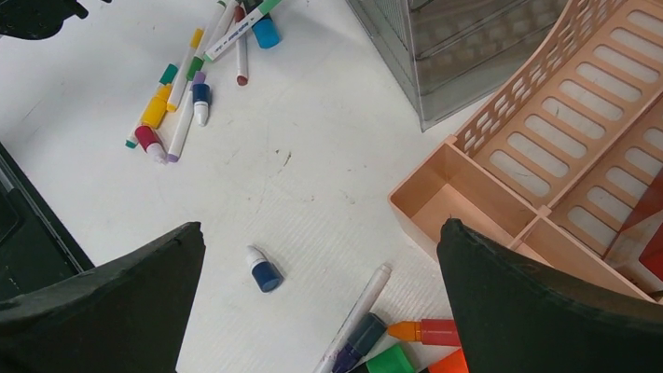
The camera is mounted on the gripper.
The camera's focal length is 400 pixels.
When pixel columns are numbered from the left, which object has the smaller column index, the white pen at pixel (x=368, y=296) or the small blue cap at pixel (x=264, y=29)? the small blue cap
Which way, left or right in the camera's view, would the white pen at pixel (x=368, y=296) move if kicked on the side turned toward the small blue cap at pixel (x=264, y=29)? right
